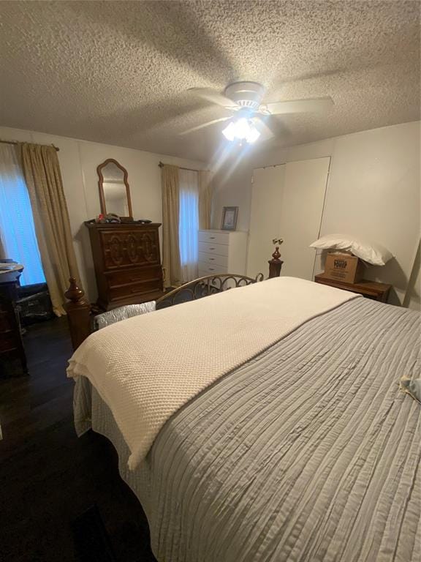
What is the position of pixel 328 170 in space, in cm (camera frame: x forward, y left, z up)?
(288, -153, 143)

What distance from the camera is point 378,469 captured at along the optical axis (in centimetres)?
56

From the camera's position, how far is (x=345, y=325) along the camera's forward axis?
129cm

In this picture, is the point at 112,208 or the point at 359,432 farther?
the point at 112,208

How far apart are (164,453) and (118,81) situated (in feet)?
7.25

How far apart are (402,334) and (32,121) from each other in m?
3.67

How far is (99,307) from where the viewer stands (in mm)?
3301

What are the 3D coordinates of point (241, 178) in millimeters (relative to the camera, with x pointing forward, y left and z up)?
(3955, -553, 1828)

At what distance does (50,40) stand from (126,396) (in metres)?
1.87

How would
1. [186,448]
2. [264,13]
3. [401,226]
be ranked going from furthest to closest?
1. [401,226]
2. [264,13]
3. [186,448]

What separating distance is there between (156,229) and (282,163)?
6.99ft

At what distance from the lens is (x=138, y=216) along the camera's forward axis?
3.67 m

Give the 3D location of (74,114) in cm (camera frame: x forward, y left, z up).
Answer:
(215, 132, 161)

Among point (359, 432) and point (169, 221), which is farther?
point (169, 221)

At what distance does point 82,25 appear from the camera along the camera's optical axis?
3.66ft

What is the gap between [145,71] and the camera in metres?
1.47

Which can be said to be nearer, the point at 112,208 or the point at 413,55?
the point at 413,55

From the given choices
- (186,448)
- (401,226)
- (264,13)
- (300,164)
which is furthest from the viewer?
(300,164)

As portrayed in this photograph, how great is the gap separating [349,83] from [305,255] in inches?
78.9

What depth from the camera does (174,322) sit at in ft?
4.08

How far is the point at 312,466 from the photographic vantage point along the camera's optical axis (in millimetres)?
565

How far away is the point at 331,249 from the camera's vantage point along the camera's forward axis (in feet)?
9.38

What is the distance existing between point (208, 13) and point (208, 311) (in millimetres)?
1480
